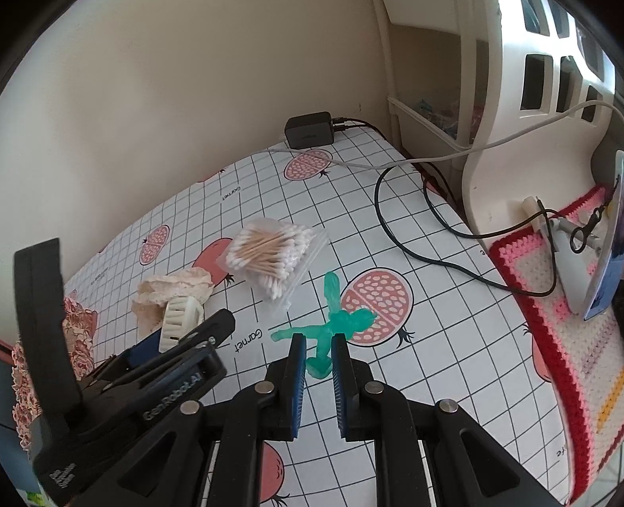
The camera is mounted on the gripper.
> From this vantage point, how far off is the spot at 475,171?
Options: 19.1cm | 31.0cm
19.1cm
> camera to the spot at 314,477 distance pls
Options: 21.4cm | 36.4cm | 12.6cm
12.6cm
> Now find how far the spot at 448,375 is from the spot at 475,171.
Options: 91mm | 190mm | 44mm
190mm
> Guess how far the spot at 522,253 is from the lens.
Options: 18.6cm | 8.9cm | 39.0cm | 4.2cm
18.6cm
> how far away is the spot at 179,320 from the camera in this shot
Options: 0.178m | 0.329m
0.178m
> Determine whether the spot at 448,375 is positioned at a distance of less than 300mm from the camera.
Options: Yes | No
Yes
